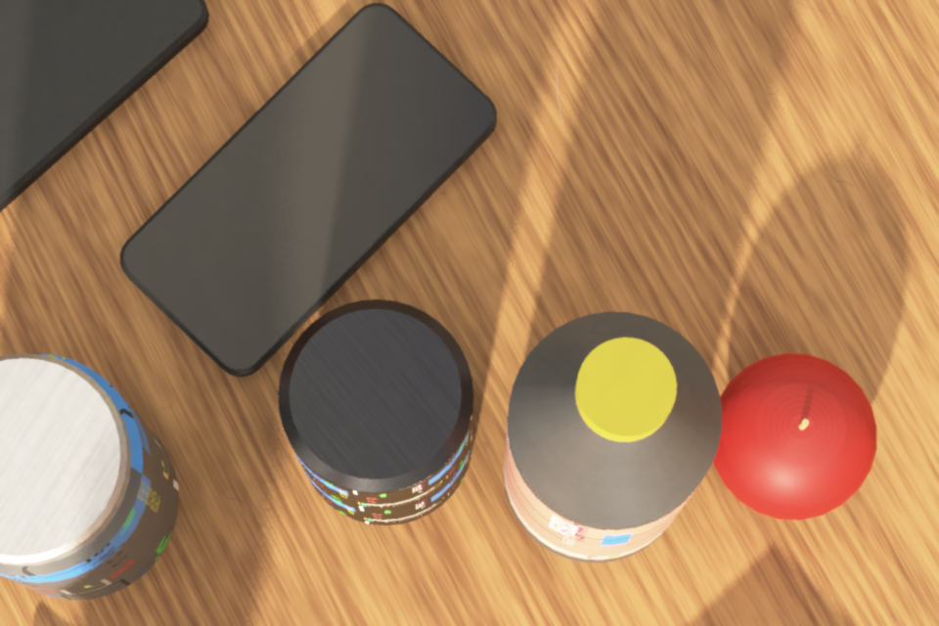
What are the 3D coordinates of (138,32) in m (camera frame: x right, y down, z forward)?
(-0.128, -0.108, 1.045)

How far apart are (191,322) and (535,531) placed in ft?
0.510

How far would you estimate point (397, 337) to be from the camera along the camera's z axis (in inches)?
35.91

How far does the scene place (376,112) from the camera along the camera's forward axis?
3.421 feet

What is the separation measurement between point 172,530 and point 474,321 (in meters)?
0.140

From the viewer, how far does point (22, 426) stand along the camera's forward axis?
0.889 m

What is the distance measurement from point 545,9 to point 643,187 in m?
0.081

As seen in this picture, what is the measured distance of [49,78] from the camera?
1.041m

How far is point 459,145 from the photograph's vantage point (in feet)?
3.414

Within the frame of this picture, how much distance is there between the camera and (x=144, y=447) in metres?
0.916

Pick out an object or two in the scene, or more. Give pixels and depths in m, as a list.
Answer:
- phone [308,189]: 1.038 m

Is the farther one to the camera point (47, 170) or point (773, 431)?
point (47, 170)

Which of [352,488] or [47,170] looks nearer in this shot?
[352,488]

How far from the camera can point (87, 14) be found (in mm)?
1046

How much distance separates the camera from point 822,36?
1056mm

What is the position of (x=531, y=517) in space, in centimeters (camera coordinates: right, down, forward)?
(2.2, 7.3, 96.0)

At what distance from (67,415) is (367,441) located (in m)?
0.100

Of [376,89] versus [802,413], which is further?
[376,89]
